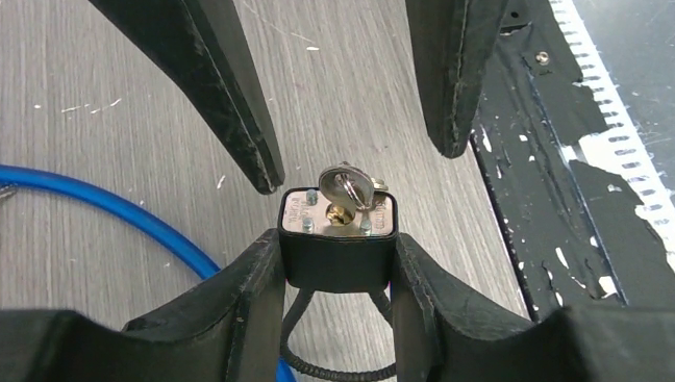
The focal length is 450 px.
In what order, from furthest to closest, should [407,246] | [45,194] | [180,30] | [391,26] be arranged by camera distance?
[391,26]
[45,194]
[407,246]
[180,30]

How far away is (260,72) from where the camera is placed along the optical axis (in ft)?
1.08

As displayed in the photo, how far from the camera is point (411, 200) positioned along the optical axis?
0.30 meters

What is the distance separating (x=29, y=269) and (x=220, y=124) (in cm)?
24.8

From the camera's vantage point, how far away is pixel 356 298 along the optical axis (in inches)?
10.92

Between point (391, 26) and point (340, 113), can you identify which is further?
point (391, 26)

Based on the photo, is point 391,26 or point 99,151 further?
point 391,26

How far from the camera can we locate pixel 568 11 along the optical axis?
1.218ft

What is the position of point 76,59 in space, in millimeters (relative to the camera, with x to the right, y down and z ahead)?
(-187, -94, 321)

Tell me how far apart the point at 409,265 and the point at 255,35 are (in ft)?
0.92

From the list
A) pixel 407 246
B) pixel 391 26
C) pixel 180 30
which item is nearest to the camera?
pixel 180 30

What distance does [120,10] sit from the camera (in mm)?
67

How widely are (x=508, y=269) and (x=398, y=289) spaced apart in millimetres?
207

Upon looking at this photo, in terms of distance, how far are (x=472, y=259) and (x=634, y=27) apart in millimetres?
257

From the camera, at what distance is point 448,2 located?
7.8 cm

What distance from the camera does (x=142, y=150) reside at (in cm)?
30.0

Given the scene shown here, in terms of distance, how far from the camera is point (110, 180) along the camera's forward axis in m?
0.29

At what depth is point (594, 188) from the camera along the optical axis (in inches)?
12.35

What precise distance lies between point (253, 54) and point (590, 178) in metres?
0.26

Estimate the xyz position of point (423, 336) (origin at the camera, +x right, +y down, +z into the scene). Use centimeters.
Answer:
(1.5, 2.6, 7.9)

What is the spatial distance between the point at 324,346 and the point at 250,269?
175 millimetres

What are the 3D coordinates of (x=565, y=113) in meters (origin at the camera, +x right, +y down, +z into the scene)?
(0.171, -0.058, 0.333)

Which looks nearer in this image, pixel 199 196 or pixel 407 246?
pixel 407 246
